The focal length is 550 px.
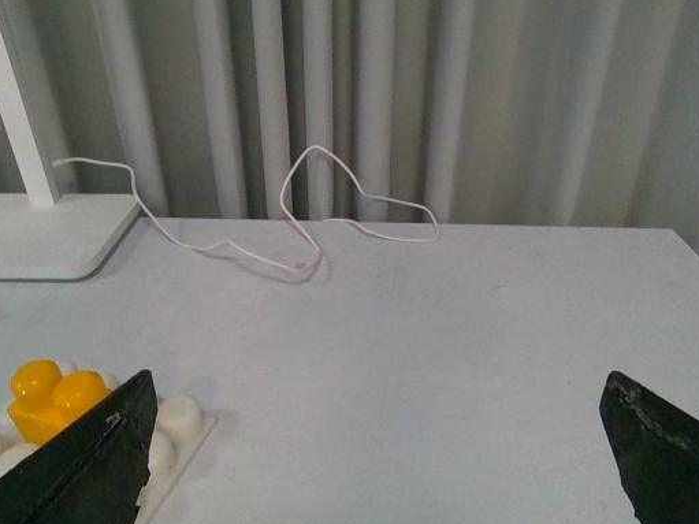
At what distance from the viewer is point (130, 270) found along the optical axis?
50.8 centimetres

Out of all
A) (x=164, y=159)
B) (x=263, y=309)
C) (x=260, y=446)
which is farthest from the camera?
(x=164, y=159)

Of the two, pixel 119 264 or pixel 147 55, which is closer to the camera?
pixel 119 264

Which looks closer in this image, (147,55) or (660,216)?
(147,55)

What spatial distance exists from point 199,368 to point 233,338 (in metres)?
0.040

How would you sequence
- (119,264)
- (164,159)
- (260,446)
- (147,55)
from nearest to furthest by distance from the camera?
(260,446), (119,264), (147,55), (164,159)

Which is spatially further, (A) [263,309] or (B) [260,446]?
(A) [263,309]

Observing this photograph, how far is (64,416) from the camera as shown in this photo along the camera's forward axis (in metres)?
0.275

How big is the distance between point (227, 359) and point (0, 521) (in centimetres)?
34.7

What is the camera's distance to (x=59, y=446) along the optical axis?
7.5 cm

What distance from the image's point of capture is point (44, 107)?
0.568 metres

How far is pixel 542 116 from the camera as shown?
1.913 feet

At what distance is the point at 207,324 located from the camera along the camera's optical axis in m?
0.438

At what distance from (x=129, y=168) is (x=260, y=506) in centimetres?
43.2

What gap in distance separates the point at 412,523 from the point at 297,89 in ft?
1.402

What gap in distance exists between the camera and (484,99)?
1.849 feet

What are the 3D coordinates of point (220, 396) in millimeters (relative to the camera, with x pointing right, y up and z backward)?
(-89, -92, -371)

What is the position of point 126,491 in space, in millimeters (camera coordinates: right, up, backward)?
(-36, -37, -86)

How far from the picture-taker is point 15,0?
51.8 cm

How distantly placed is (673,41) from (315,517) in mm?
542

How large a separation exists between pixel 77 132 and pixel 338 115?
304 millimetres

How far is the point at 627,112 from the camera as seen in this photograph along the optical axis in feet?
1.877

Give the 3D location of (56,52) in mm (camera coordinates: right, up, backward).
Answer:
(-314, 225, -566)
